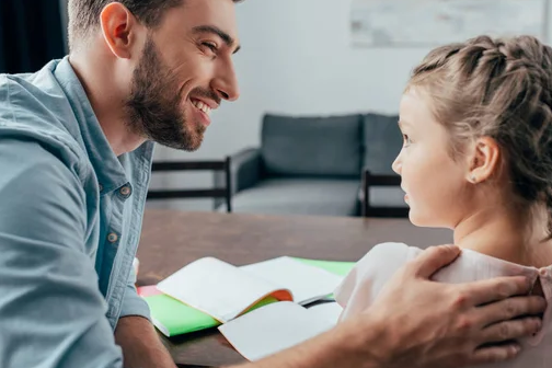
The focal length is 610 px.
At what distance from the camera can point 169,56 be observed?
1.08 metres

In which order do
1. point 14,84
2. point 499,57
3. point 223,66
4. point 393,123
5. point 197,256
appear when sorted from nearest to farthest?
1. point 499,57
2. point 14,84
3. point 223,66
4. point 197,256
5. point 393,123

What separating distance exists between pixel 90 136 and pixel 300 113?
335 centimetres

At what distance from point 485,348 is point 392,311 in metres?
0.11

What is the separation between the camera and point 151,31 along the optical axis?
1.07 m

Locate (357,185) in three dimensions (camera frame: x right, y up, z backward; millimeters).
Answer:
(508, -10, -3763)

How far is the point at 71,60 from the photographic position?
1.12m

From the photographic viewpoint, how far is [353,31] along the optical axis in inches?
162

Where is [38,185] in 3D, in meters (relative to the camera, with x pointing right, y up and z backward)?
(-0.29, 0.00, -0.74)

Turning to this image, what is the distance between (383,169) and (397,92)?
0.67 metres

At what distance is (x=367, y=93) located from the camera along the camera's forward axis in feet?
13.7

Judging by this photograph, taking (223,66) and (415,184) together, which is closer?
(415,184)

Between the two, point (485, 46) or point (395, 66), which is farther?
point (395, 66)

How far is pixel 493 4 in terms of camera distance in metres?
3.87

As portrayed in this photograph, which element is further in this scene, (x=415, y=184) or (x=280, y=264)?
(x=280, y=264)

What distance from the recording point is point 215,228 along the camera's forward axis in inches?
65.8

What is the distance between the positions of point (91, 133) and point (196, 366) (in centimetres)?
43

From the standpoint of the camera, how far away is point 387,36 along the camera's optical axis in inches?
161

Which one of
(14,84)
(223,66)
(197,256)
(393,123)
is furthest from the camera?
(393,123)

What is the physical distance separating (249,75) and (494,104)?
12.3 ft

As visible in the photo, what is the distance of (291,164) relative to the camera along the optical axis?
4.00m

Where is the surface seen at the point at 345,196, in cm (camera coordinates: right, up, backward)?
(40, -7, -348)

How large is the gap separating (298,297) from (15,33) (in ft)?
8.45
